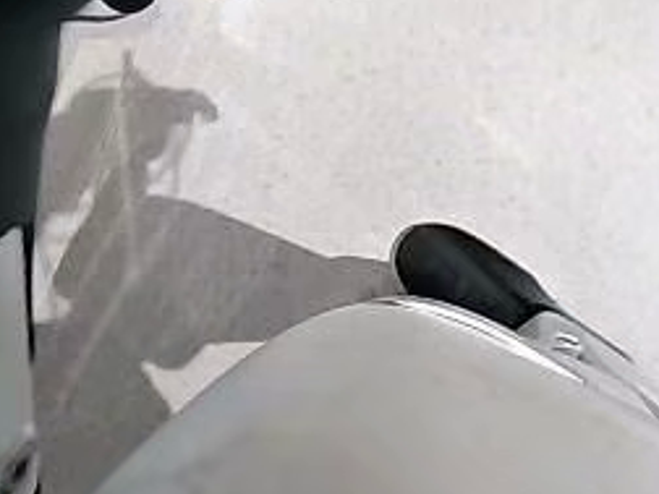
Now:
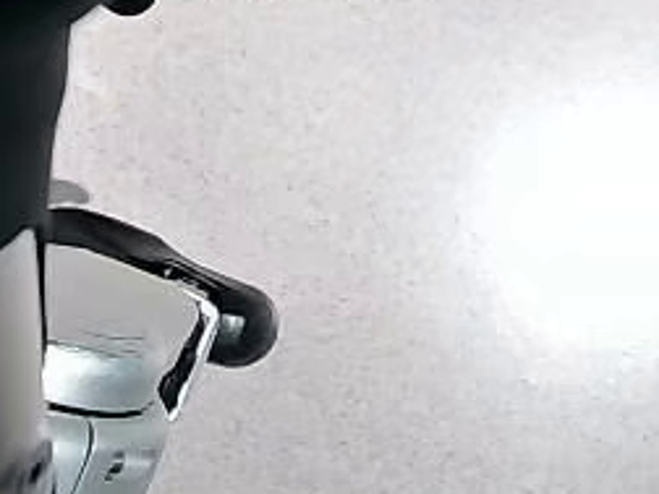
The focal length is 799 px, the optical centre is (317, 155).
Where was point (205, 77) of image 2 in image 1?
[598, 121]
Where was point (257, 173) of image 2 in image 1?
[633, 229]
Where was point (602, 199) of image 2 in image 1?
out of view
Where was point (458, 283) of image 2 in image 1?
out of view
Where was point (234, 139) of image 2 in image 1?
[615, 190]
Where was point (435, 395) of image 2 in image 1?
out of view
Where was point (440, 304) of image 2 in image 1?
out of view
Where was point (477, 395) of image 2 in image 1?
out of view
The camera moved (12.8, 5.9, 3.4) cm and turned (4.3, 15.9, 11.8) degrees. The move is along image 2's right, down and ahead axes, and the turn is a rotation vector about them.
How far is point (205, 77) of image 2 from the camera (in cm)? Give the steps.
Same point in image 1: (598, 121)
Lens distortion: small
Without the rotation = (598, 121) rotated by (-4.3, -15.9, -11.8) degrees = (361, 150)
Parallax in x = 361 - 205 = 156 px
Pixels from centre = 361 - 317 = 44 px
Depth = (focal length · move right - pixels from centre · move ahead) / parallax = (799 · 12.8 - 44 · 3.4) / 156 = (10227.2 - 149.6) / 156 = 10077.6 / 156 = 64.6 cm
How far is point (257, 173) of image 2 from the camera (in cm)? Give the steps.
Same point in image 1: (633, 229)
Lens distortion: small
Without the rotation = (633, 229) rotated by (-4.3, -15.9, -11.8) degrees = (413, 242)
Parallax in x = 413 - 257 = 156 px
Pixels from centre = 413 - 317 = 96 px
Depth = (focal length · move right - pixels from centre · move ahead) / parallax = (799 · 12.8 - 96 · 3.4) / 156 = (10227.2 - 326.4) / 156 = 9900.8 / 156 = 63.5 cm
